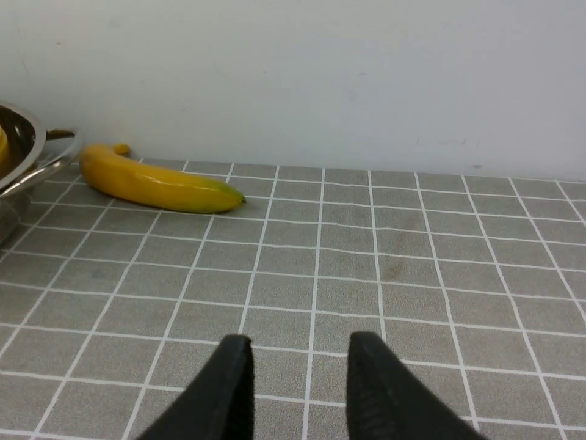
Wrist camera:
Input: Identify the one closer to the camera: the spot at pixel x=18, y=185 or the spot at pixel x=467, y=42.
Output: spot at pixel x=18, y=185
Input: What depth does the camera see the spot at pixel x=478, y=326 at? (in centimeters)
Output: 35.5
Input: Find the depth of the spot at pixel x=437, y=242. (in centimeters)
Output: 43.7
